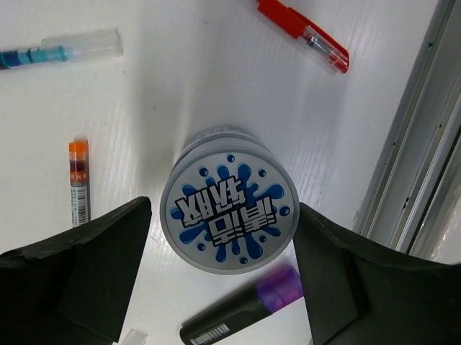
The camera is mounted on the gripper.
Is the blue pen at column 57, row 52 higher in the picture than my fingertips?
yes
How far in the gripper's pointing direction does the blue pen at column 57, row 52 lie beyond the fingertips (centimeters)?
7.7 centimeters
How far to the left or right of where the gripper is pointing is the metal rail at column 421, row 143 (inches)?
right by 5.6 inches
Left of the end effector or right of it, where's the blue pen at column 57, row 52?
left
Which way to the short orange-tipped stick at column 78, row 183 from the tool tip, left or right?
left
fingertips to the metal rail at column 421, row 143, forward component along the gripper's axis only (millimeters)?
63 millimeters
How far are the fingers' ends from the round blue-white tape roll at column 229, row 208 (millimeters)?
26 millimeters
